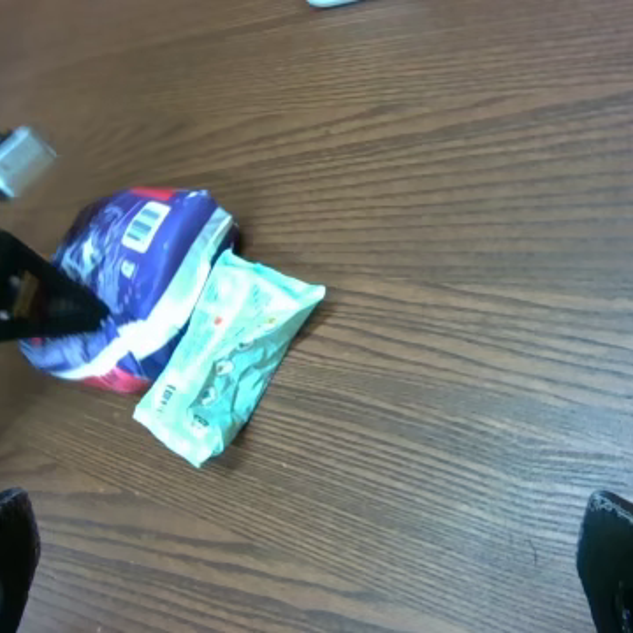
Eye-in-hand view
(1) How far apart sideways are the gripper tips and the teal packet seen at [257, 305], and in what direction (centimetres)? Roughly is fine.
Solution: left: 3 centimetres
(2) Give the along-axis distance from the fingertip plane to the teal packet seen at [257, 305]. Report lengths in centimetres. Roughly is fine.
Solution: 23 centimetres
